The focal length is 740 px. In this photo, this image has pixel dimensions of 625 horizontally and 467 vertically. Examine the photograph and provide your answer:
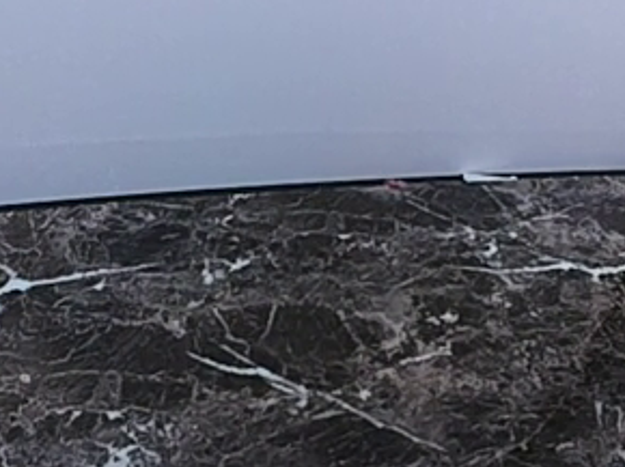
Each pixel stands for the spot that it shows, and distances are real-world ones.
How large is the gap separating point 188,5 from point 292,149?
0.170m

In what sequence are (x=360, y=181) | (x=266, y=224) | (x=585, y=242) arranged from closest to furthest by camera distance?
1. (x=266, y=224)
2. (x=585, y=242)
3. (x=360, y=181)

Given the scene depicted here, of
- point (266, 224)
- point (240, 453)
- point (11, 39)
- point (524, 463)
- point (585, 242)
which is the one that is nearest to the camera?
point (240, 453)

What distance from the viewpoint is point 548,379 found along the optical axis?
1.635 ft

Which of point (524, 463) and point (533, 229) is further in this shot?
point (533, 229)

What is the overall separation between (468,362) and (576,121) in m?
0.379

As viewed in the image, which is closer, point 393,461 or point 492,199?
point 393,461

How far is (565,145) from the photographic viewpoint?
2.551ft

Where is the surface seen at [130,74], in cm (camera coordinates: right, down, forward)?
(-14.0, -12.2, 55.0)

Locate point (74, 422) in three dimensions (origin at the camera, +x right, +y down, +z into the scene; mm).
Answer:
(-138, 107, 401)

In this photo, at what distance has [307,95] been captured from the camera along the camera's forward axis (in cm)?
62.1

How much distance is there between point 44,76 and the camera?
0.524 meters

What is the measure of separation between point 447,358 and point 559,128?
36.7 centimetres

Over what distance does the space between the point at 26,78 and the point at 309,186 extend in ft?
0.850

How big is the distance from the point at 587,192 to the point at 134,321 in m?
0.495

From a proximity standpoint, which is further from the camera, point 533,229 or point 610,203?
point 610,203

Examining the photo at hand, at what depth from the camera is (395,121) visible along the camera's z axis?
67.3 centimetres

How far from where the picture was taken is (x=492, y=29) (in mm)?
647

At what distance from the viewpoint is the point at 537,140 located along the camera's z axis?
756 mm

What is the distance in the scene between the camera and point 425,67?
64.8cm

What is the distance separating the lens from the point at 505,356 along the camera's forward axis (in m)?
0.514

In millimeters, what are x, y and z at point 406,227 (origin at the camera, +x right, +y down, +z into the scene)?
(79, -6, 622)

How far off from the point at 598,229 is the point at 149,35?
0.450m
